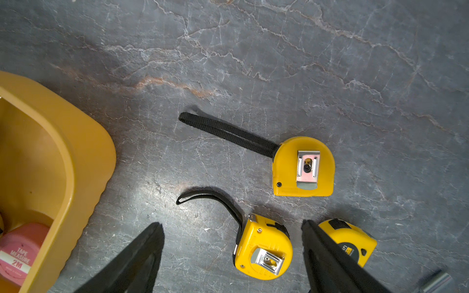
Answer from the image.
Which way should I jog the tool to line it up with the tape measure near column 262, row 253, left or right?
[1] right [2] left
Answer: 1
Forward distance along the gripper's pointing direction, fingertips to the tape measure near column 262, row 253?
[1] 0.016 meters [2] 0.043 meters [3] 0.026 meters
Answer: 2
